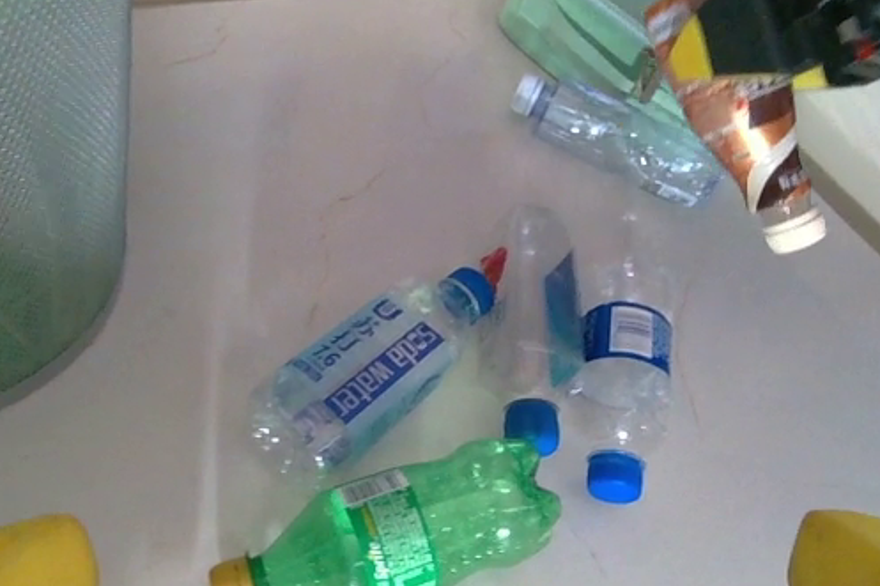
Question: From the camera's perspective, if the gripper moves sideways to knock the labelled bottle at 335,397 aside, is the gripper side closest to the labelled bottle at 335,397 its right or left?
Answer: left

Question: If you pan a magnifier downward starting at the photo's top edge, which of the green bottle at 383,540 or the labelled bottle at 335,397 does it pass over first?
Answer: the labelled bottle

